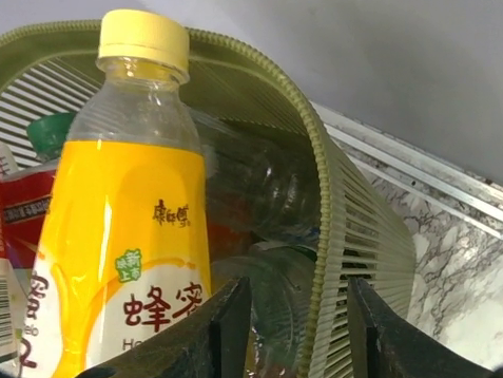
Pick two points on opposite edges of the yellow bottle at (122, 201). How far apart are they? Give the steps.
Real size ≈ 4.9 cm
Edges: (53, 191), (204, 215)
Apparent size = √((204 − 53)² + (215 − 191)²) = 153 px
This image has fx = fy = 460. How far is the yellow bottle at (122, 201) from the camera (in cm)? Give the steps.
Depth = focal length × real size / apparent size = 460 × 4.9 / 153 = 14.7 cm
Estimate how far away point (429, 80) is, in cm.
29.2
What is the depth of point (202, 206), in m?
0.165
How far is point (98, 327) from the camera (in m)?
0.139
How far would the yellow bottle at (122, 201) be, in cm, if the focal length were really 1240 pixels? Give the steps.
Depth = focal length × real size / apparent size = 1240 × 4.9 / 153 = 39.7 cm
